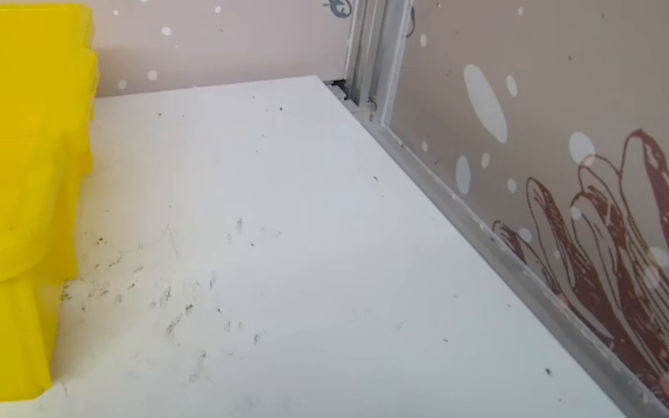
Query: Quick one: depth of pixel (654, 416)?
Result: 14.0 inches from the camera.
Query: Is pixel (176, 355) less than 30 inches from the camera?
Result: yes
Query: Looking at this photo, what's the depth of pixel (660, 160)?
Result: Estimated at 12.9 inches.
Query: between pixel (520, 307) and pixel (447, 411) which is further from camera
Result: Pixel (520, 307) is the more distant one.
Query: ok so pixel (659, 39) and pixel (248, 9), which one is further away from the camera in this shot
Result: Pixel (248, 9), I'd say.
